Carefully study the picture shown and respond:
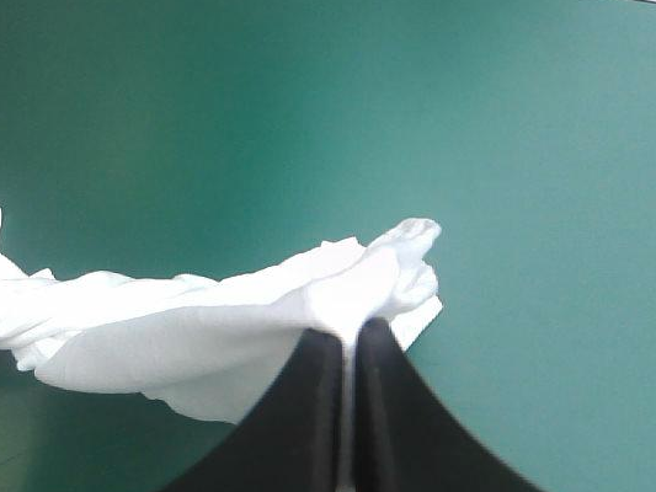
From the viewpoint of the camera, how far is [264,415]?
8.5 centimetres

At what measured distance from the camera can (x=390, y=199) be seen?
1.496 feet

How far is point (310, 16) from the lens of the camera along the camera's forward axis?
0.523 m

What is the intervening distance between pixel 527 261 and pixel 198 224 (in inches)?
9.54

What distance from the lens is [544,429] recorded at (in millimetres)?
389

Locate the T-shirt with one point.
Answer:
(196, 327)

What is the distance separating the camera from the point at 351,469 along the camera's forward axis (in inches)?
4.37

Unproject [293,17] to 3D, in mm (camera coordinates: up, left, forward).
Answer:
(201, 30, 524)

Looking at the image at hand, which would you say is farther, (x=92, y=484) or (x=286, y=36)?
(x=286, y=36)

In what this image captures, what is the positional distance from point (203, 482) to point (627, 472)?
0.380 m

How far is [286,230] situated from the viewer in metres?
0.455

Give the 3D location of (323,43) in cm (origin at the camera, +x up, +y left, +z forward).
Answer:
(17.4, 0.4, 51.2)

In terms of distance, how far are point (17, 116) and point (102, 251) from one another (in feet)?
0.504

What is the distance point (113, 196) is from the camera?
0.478 meters

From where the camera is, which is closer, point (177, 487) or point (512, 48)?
point (177, 487)

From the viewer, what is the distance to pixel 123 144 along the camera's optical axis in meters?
0.494

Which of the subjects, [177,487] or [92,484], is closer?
[177,487]
